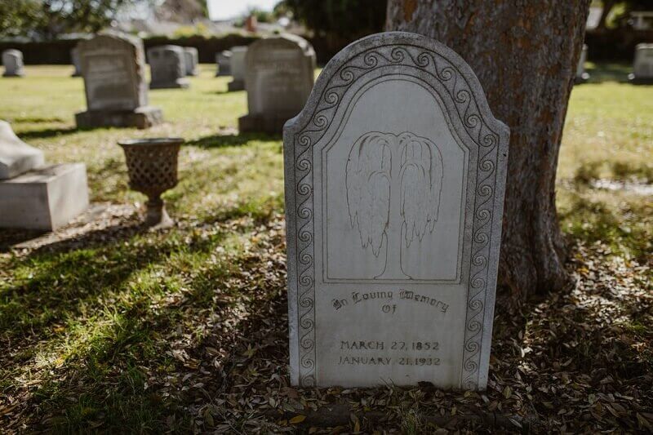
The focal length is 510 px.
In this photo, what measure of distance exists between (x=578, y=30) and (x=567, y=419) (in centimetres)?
246

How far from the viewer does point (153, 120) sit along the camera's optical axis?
34.6 feet

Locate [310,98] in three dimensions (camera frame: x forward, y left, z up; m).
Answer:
(2.34, 0.07, 0.55)

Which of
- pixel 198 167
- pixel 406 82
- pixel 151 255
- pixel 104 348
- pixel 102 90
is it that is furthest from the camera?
pixel 102 90

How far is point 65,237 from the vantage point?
15.9 ft

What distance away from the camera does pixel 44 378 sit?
9.21 ft

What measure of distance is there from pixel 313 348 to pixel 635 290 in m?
2.57

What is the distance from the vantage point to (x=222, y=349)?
311 cm

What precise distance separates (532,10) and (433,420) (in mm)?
2513

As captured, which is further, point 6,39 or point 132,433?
point 6,39

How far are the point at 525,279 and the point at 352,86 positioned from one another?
2110mm

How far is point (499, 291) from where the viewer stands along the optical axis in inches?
139

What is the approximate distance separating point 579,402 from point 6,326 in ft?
11.4

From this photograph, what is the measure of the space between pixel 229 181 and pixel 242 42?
1209 inches

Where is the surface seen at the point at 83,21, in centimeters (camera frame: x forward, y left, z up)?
(4006, 1921, 1550)

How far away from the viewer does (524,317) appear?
3412 millimetres

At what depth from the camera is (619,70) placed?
83.6 feet

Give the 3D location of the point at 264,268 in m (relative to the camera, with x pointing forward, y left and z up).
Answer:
(4.11, 0.50, -0.42)

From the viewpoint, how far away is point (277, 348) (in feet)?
10.3

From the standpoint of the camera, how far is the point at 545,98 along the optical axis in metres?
3.37

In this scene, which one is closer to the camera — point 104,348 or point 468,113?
point 468,113

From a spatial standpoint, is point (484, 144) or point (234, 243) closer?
point (484, 144)

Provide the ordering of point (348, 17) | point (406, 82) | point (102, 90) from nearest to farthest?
point (406, 82)
point (102, 90)
point (348, 17)
